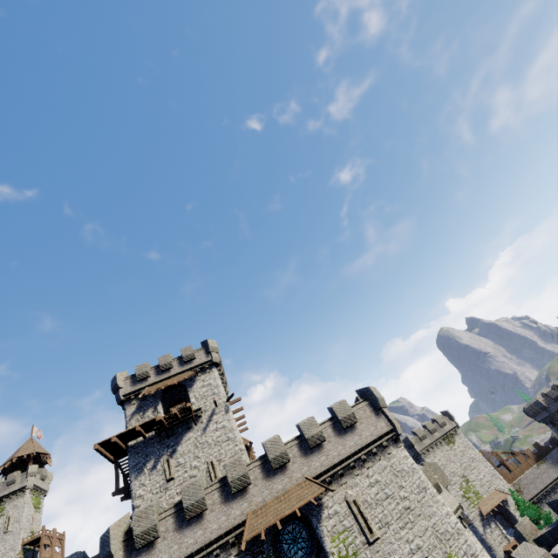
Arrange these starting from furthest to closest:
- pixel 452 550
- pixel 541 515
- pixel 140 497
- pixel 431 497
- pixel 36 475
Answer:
1. pixel 36 475
2. pixel 541 515
3. pixel 140 497
4. pixel 431 497
5. pixel 452 550

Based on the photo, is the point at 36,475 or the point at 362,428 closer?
the point at 362,428

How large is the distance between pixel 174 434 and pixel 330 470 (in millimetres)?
15416

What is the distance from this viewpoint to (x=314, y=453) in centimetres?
2036

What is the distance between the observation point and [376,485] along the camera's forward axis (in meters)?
19.2

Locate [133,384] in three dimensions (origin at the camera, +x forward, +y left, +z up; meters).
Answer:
(30.30, 15.76, -11.41)

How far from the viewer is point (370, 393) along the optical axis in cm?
2322

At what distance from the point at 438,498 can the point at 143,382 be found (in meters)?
28.3

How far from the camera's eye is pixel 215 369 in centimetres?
3222

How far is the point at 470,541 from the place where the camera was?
1708 cm

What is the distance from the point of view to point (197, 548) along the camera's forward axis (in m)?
16.7

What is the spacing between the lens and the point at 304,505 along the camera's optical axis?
18.5m

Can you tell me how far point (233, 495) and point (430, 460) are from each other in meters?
44.8

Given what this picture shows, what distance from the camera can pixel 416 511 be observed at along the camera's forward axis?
1816cm

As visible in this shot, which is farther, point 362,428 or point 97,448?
point 97,448

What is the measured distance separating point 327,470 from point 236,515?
6565 mm

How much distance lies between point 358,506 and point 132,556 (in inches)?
553

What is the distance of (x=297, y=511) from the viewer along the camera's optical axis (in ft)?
56.6

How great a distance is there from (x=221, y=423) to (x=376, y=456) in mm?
14768

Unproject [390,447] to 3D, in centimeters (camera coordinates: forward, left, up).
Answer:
(2094, -834, -1266)

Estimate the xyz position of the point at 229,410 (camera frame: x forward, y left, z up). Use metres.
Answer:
(28.62, 5.05, -13.46)

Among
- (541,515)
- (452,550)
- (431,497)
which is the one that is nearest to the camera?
(452,550)

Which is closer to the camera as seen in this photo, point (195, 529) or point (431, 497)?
point (195, 529)
